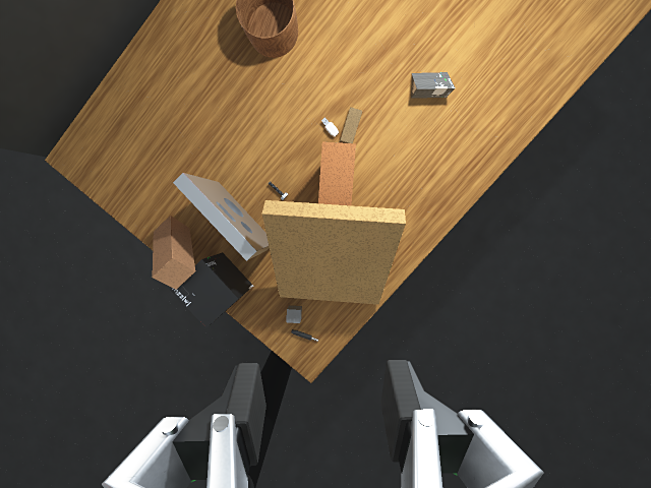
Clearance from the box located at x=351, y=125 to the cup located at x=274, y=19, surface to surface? 139 mm
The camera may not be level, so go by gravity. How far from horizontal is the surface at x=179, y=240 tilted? 90 degrees
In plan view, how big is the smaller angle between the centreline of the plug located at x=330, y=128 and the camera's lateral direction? 49 degrees
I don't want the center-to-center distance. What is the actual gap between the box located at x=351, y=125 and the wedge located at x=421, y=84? 85 mm
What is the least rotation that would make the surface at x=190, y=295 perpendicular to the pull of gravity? 0 degrees
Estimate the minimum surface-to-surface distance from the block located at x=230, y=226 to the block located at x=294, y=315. 108 mm
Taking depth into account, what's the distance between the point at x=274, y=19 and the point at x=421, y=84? 267 mm
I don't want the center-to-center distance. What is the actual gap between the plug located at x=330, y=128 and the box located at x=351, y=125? 6 mm
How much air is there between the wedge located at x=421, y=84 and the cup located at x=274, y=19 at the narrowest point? 200 mm
